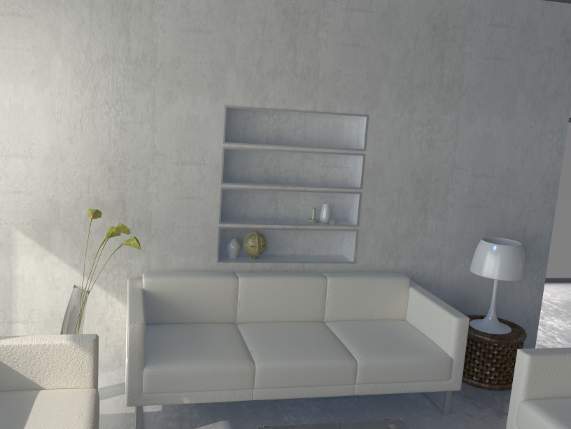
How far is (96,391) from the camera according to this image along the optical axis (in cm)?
282

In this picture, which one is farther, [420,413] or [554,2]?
[554,2]

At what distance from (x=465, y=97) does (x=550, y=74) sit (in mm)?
651

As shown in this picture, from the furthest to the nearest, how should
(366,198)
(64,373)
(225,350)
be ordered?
(366,198) > (225,350) > (64,373)

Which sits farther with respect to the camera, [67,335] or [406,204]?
[406,204]

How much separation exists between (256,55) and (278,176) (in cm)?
83

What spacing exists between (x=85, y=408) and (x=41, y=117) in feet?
5.71

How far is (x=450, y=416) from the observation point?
11.8 ft

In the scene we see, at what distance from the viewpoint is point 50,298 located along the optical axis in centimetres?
374

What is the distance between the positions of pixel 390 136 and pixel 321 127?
18.3 inches

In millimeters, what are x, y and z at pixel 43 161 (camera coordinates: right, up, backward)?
(-1405, 307, -3585)

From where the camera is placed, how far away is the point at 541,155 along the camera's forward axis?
4383 millimetres

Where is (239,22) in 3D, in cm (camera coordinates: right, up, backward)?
(-27, 115, -371)

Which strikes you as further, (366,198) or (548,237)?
(548,237)

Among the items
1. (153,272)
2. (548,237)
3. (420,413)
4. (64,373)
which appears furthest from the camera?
(548,237)

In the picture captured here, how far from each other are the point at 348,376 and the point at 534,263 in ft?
6.36

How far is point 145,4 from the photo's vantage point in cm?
356

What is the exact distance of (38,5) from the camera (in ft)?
11.2

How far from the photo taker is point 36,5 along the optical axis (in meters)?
3.43

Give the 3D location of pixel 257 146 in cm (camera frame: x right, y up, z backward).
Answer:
(-17, 42, -388)

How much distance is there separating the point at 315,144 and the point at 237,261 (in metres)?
0.95

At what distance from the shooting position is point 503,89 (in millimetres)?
4218

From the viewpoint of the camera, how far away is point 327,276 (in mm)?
3940
